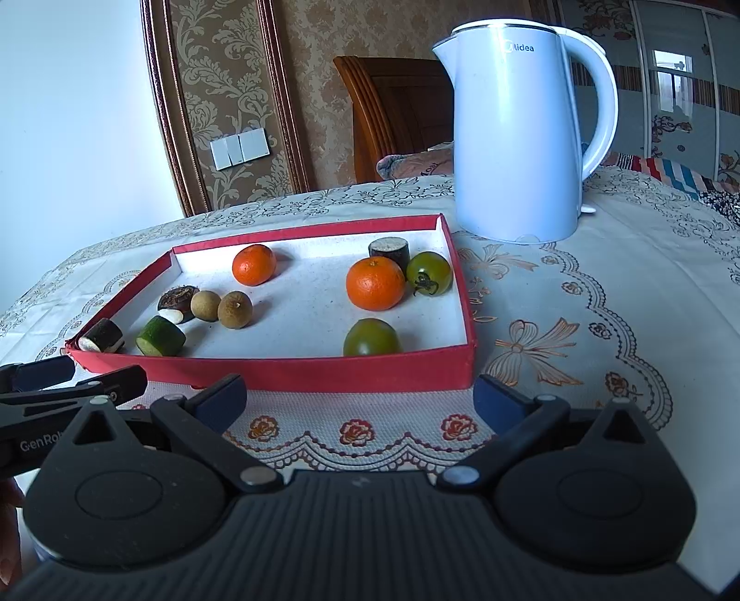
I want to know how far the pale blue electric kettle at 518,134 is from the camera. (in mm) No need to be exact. About 285 mm.
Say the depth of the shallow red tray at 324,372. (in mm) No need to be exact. 180 mm.
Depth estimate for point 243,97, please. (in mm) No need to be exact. Roughly 877 mm from the viewpoint.
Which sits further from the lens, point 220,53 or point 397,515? The farther one is point 220,53.
